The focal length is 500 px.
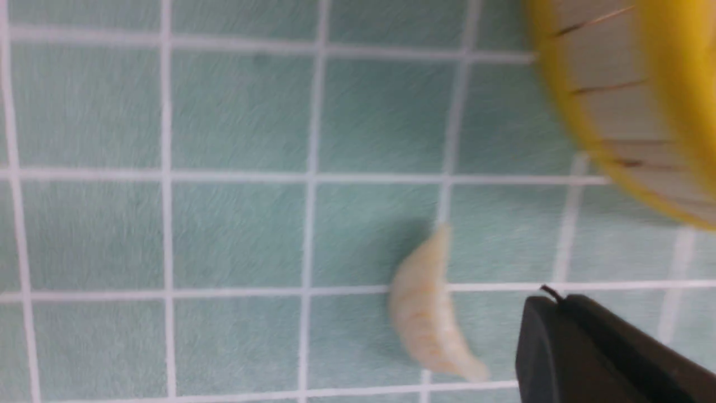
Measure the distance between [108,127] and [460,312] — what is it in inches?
5.41

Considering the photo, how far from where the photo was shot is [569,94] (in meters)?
0.161

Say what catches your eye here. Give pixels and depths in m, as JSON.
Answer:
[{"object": "cream dumpling", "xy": [428, 325], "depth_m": 0.190}]

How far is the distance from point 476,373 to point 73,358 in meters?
0.147

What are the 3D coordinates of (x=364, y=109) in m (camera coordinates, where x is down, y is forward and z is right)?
(-0.033, 0.168, 0.001)

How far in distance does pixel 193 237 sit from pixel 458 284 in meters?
0.096

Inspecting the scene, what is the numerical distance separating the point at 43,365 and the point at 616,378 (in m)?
0.179

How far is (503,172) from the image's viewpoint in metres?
0.180

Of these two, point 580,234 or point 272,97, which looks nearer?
point 272,97

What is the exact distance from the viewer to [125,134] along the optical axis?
16.1cm

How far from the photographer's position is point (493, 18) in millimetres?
166

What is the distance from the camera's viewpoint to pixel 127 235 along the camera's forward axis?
0.169 meters

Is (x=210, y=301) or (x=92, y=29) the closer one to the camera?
(x=92, y=29)

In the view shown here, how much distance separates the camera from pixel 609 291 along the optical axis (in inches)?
7.77

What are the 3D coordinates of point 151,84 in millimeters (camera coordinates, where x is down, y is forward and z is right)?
(-38, 158, -65)

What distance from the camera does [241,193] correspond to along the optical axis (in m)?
0.170

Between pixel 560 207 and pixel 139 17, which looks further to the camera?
pixel 560 207

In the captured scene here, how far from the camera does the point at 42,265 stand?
168 mm
